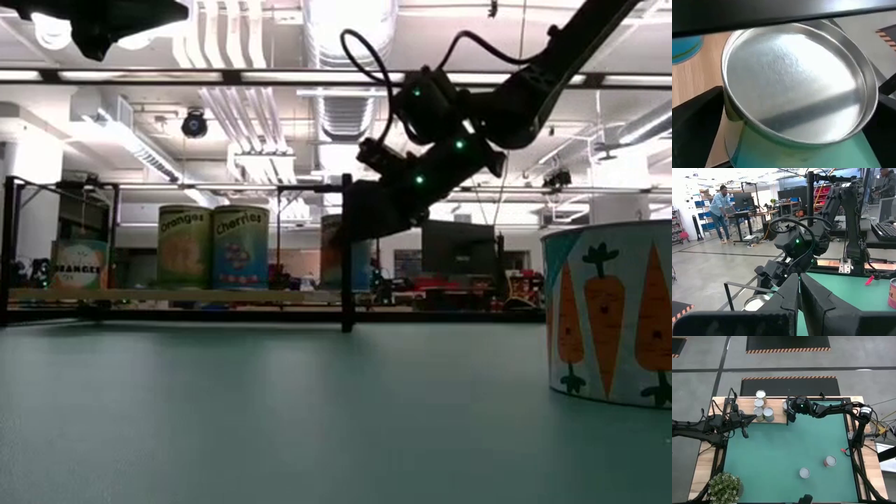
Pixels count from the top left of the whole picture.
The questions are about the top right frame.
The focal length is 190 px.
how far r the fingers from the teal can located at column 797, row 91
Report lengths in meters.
The teal can located at column 797, row 91 lies roughly 0.023 meters from the fingertips.
